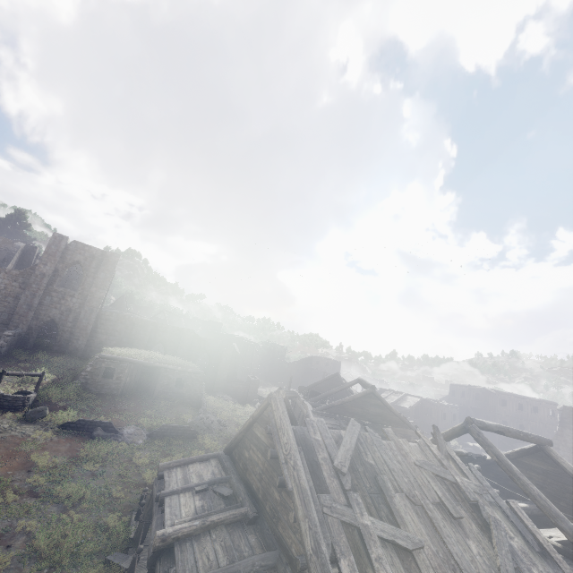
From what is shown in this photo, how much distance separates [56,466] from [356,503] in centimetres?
1453

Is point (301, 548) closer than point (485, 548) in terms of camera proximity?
Yes

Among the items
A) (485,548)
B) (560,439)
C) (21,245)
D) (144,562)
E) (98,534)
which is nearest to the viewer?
(485,548)

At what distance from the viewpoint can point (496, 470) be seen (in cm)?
1507

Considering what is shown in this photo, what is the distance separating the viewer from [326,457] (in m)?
8.05

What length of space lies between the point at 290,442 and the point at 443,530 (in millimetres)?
4414

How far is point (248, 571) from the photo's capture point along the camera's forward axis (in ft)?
20.2

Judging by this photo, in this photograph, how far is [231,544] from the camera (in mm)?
6934

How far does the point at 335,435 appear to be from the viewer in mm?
8984

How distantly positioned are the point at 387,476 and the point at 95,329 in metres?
30.4

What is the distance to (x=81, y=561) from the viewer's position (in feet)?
30.6

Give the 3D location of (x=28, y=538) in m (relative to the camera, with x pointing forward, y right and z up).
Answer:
(9.59, -8.65, -8.44)

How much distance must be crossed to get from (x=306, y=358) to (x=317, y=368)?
11.8 ft

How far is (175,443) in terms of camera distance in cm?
1842

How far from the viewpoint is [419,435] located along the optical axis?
10578mm

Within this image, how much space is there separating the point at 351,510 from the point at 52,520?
11295 millimetres

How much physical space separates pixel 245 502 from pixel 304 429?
266cm

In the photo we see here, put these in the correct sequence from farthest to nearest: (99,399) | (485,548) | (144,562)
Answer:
(99,399) > (144,562) > (485,548)

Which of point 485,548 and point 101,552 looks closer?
point 485,548

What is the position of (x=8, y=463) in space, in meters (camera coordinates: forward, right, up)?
(12.84, -12.45, -7.92)

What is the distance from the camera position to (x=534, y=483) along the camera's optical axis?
13.6 meters

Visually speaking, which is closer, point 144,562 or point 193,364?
point 144,562

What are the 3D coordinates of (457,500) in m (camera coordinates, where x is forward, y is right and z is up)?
(8.42, 5.01, -6.30)
